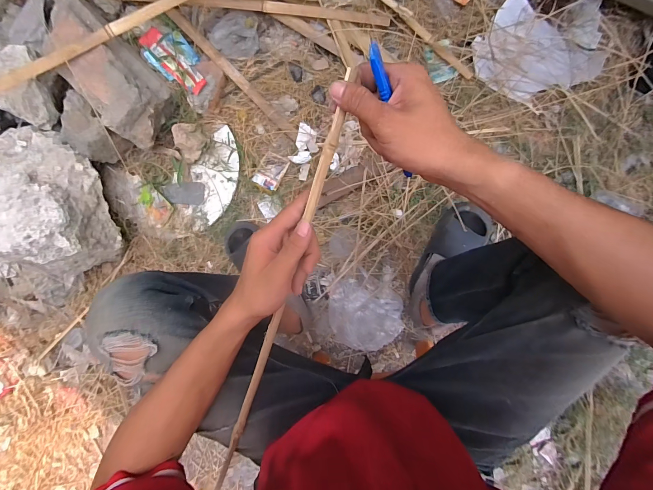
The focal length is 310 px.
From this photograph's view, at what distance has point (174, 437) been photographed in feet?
1.137

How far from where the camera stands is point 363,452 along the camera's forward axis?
1.145 feet

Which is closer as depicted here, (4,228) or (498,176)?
(498,176)

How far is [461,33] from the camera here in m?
0.752

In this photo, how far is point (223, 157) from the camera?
80.5 centimetres

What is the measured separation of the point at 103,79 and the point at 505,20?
942mm

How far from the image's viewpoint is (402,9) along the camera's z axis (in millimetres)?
717

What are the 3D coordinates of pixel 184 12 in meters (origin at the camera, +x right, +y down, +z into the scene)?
(-0.368, -0.603, 0.803)

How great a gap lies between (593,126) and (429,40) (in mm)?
436

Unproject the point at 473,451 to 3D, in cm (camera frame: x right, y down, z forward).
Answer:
(21.8, 30.6, 45.8)

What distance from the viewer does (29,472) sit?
2.827ft

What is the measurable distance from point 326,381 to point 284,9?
2.744 feet

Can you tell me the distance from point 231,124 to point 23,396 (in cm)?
94.9

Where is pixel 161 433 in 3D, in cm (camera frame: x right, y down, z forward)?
(-18.1, 20.7, 33.9)

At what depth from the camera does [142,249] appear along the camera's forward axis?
84.7cm

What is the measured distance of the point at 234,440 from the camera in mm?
436

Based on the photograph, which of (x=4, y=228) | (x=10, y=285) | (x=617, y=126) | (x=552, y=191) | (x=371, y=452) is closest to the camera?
(x=552, y=191)

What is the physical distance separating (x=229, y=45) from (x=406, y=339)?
0.899 meters

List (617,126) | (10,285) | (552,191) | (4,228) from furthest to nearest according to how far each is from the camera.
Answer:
1. (10,285)
2. (617,126)
3. (4,228)
4. (552,191)

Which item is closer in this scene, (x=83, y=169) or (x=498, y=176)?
(x=498, y=176)

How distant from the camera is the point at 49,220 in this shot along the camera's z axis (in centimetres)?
64.3

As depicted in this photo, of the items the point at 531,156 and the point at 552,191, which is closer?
the point at 552,191

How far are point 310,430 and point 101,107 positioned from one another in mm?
807
